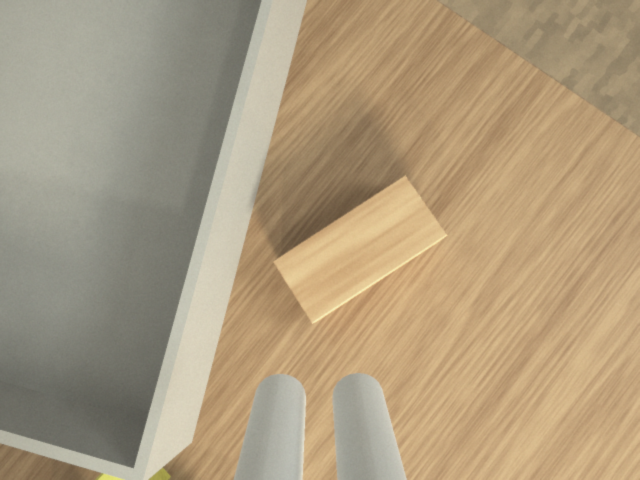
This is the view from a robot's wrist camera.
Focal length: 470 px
For the block at (359, 249) versus the bin at (126, 213), the deeper object is the bin.
The range offset of the spot at pixel (523, 13) beyond the spot at pixel (85, 342) is 903 mm.
From the lens, the spot at pixel (171, 120) is about 254 mm away.
